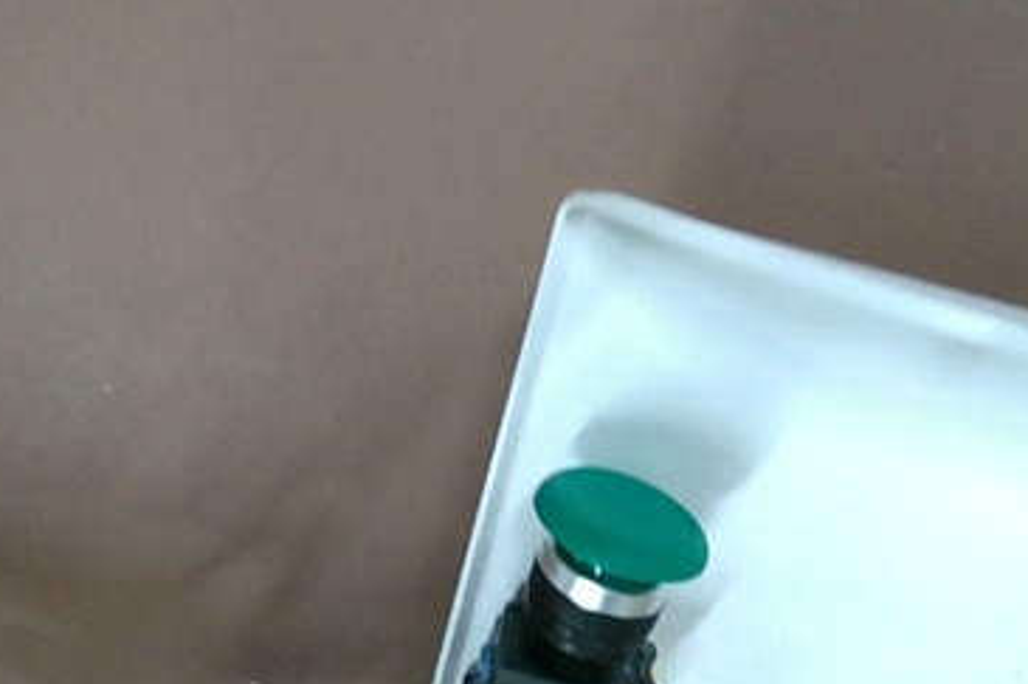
### Give your best guess for how wide the round green cap located at 612,522 is. (in m) Digits only.
0.039

### Depth of the round green cap located at 612,522 from the viewer (m)? Digits only.
0.235

